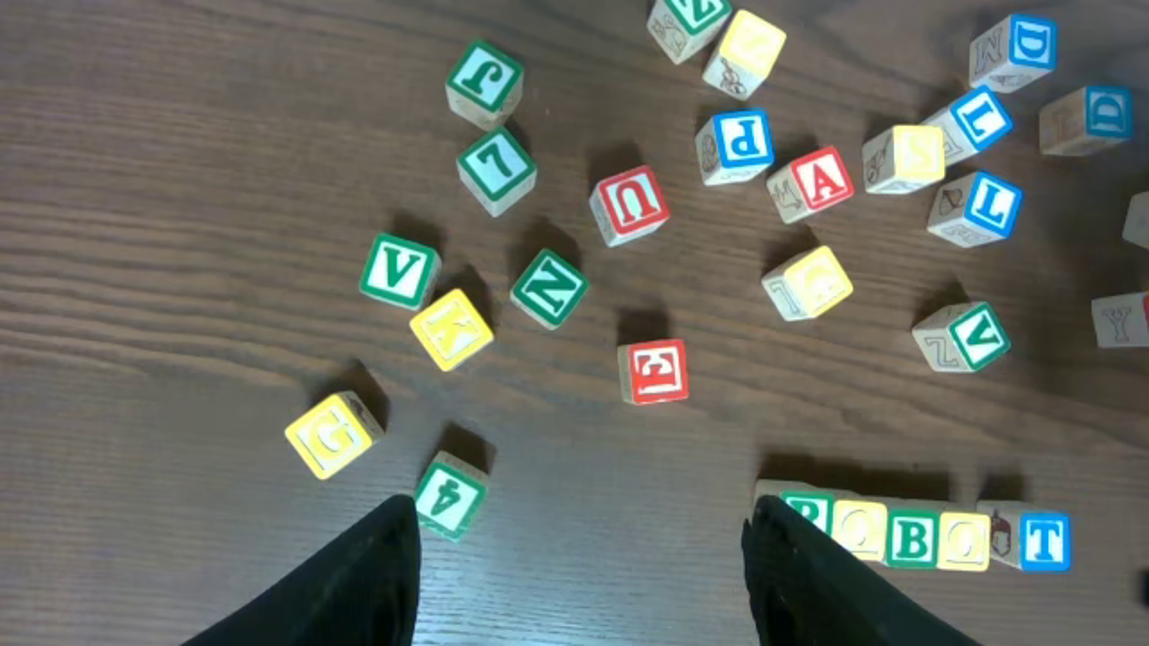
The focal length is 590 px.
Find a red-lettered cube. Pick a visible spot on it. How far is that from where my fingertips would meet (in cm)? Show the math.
Where the fingertips would meet: pixel (573, 529), depth ≈ 9.5 cm
Red-lettered cube: pixel (629, 203), depth ≈ 29.9 cm
Ahead = object depth - fingertip depth = 29.9 - 9.5 = 20.4 cm
Right of the fingertips ≈ 2.6 cm
Down from the fingertips ≈ -9.5 cm
Straight-line distance = √(ahead² + right² + down²) = √(20.4² + 2.6² + (-9.5)²) = 22.7 cm
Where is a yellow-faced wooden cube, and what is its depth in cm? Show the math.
Position in the image: (336, 429)
Opposite edges: (315, 408), (353, 458)
Size in pixels = √((353 - 315)² + (458 - 408)²) = 63 px
Physical size ≈ 3.0 cm
Depth = focal length · physical size / size in pixels = 590 · 3.0 / 63 = 28.1 cm
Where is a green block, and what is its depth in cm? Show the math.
Position in the image: (548, 293)
Opposite edges: (531, 314), (569, 264)
Size in pixels = √((569 - 531)² + (314 - 264)²) = 63 px
Physical size ≈ 3.1 cm
Depth = focal length · physical size / size in pixels = 590 · 3.1 / 63 = 29.0 cm
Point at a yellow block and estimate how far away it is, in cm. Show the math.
Position in the image: (453, 331)
Opposite edges: (432, 304), (470, 356)
Size in pixels = √((470 - 432)² + (356 - 304)²) = 64 px
Physical size ≈ 3.1 cm
Depth = focal length · physical size / size in pixels = 590 · 3.1 / 64 = 28.6 cm
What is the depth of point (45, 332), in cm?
28.9
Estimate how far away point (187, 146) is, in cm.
30.4
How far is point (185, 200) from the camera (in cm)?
30.2
